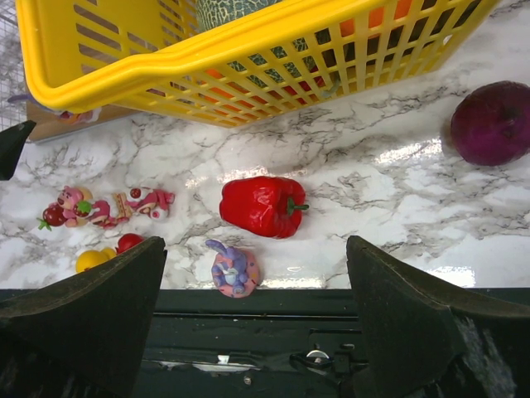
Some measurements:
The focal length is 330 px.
How much more must the gripper move forward for its fingers to be level with the red bell pepper @ <263, 206>? Report lengths in cm. No need to be exact.
Roughly 13 centimeters.
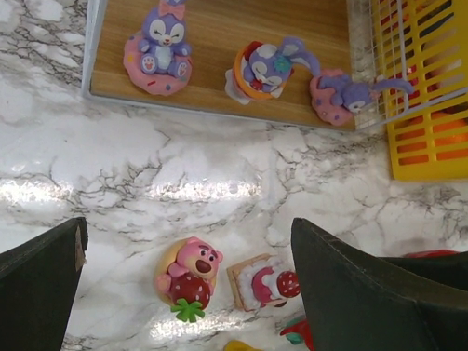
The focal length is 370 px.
How much more must the gripper move forward for its fingers to be level with the purple-pink bunny @ <272, 61>? Report lengths in cm. No need to be exact.
Roughly 18 centimeters.
